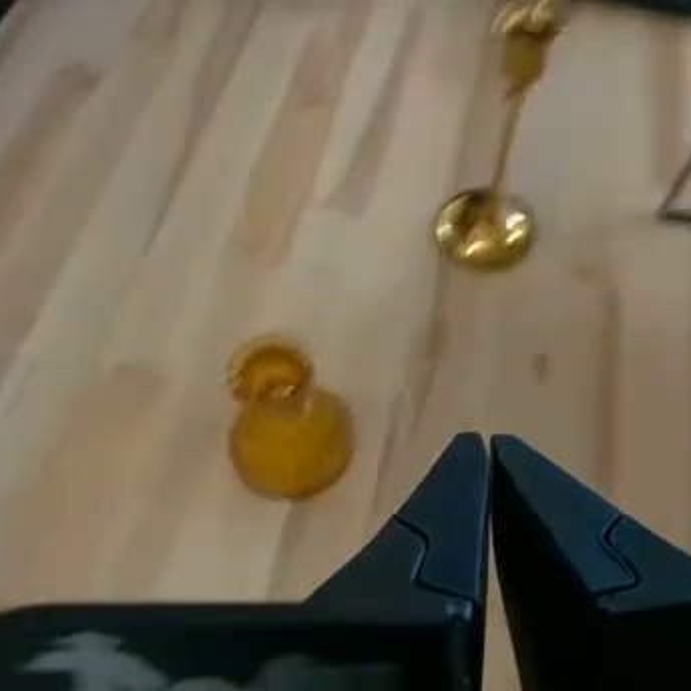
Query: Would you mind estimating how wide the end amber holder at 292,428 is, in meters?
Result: About 0.063 m, judging by the image.
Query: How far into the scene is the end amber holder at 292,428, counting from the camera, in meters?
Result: I'd estimate 0.324 m.
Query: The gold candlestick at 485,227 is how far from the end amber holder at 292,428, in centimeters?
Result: Straight line: 19.6 cm.
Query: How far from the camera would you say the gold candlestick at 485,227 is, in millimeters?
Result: Around 437 mm.
